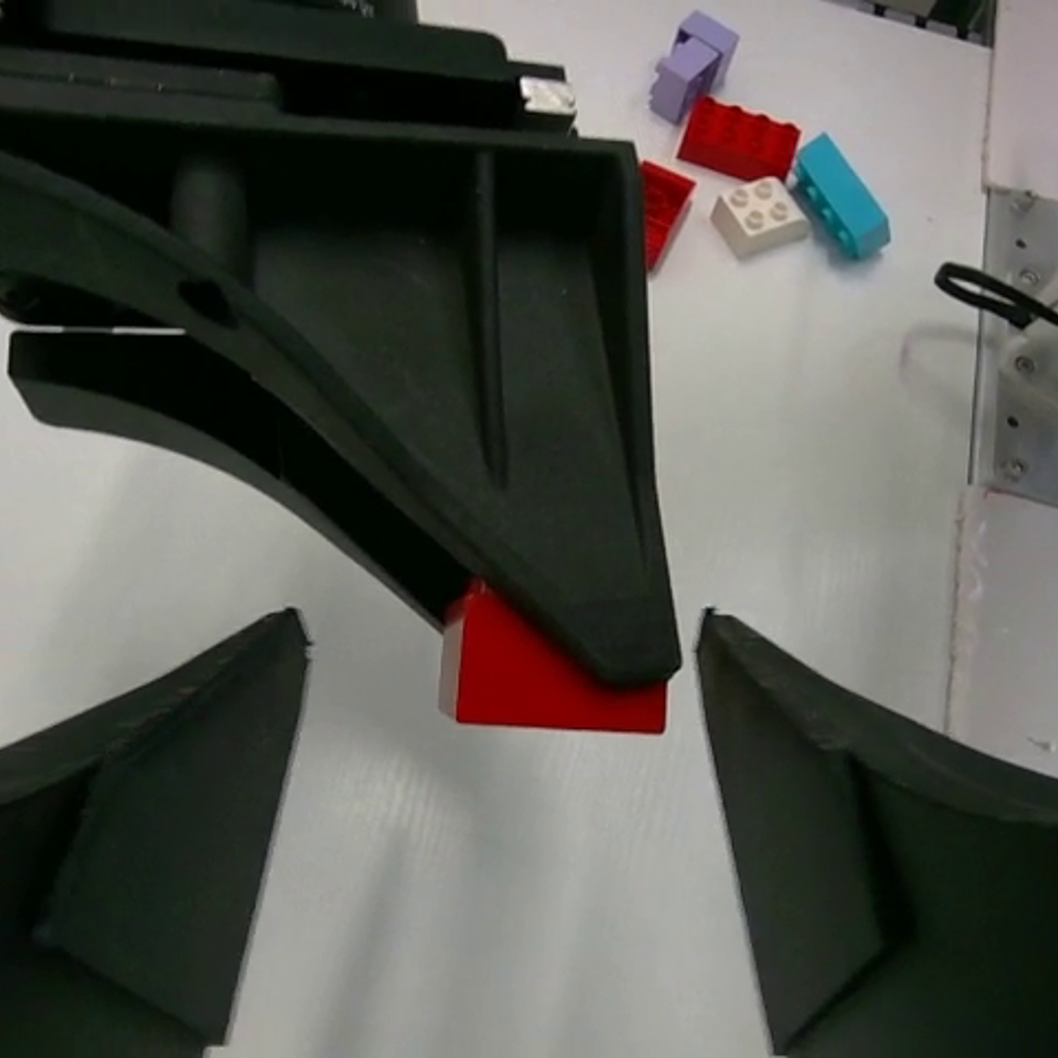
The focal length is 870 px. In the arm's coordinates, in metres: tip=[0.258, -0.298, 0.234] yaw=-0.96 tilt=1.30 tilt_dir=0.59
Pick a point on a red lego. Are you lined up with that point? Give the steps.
Red lego: pixel (732, 142)
Spot straight below the gripper: (498, 637)
Error right in the image ≈ 0.130 m
Error up in the image ≈ 0.351 m
Image right, in the arm's axes = (cos(yaw), sin(yaw)) = (cos(-0.96), sin(-0.96)) = (0.574, -0.819)
Image up, in the arm's axes = (-sin(yaw), cos(yaw)) = (0.819, 0.574)
Move = error right · image right + error up · image up = 0.130 · (0.574, -0.819) + 0.351 · (0.819, 0.574) = (0.362, 0.095) m
New position = tip + move = (0.258, -0.298) + (0.362, 0.095) = (0.620, -0.203) m
Distance to move = √(0.362² + 0.095²) = 0.374 m
Lined up (within 0.02 m)? 0.374 ≥ 0.02, so no
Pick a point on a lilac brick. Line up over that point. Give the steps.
Lilac brick: pixel (684, 76)
Spot straight below the gripper: (498, 637)
Error right in the image ≈ 0.103 m
Error up in the image ≈ 0.384 m
Image right, in the arm's axes = (cos(yaw), sin(yaw)) = (cos(-0.96), sin(-0.96)) = (0.574, -0.819)
Image up, in the arm's axes = (-sin(yaw), cos(yaw)) = (0.819, 0.574)
Move = error right · image right + error up · image up = 0.103 · (0.574, -0.819) + 0.384 · (0.819, 0.574) = (0.374, 0.136) m
New position = tip + move = (0.258, -0.298) + (0.374, 0.136) = (0.632, -0.162) m
Distance to move = √(0.374² + 0.136²) = 0.398 m
Already lined up (within 0.02 m)? 0.398 ≥ 0.02, so no
